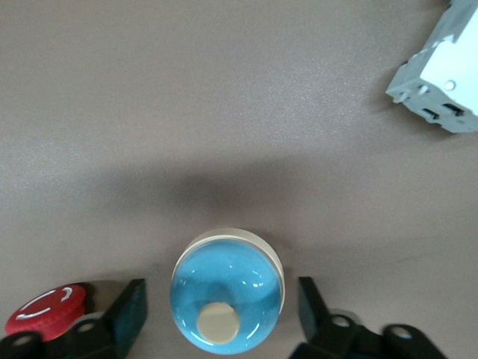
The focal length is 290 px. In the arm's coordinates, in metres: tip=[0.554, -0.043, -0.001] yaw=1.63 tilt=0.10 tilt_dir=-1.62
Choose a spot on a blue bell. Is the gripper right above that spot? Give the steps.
Blue bell: pixel (226, 292)
Going straight down, the gripper lands at: (221, 286)
Gap right in the picture ≈ 0.008 m
Gap up in the picture ≈ 0.012 m, ignoring height (the point only appears below the landing spot because of the viewpoint)
Picture right, in the arm's axes = (cos(yaw), sin(yaw)) = (cos(1.63), sin(1.63)) = (-0.059, 0.998)
Picture up, in the arm's axes = (-sin(yaw), cos(yaw)) = (-0.998, -0.059)
Move = gap right × picture right + gap up × picture up = 0.008 × (-0.059, 0.998) + 0.012 × (-0.998, -0.059) = (-0.012, 0.007) m
Goal = tip + move = (0.554, -0.043) + (-0.012, 0.007) = (0.542, -0.036) m
Distance to move = √((-0.012)² + 0.007²) = 0.014 m
Lined up (within 0.02 m)? 0.014 < 0.02, so yes
